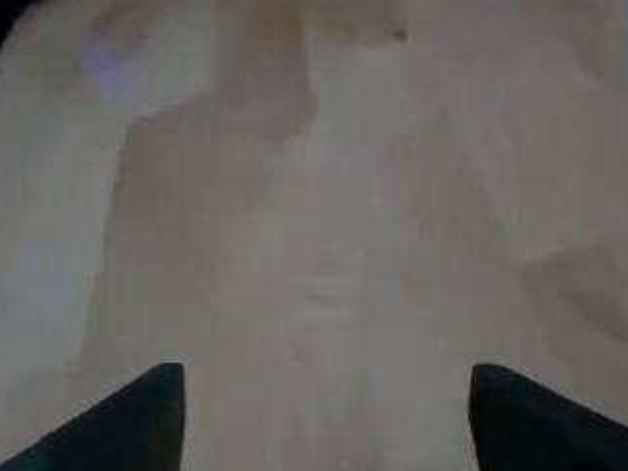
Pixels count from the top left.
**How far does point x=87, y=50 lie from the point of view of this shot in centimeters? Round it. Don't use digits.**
Thirty-eight centimetres

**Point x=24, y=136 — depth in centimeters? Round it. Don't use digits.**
Thirty-two centimetres

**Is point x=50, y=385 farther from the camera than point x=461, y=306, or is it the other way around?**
Point x=50, y=385

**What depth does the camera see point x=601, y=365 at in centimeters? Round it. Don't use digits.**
Fourteen centimetres

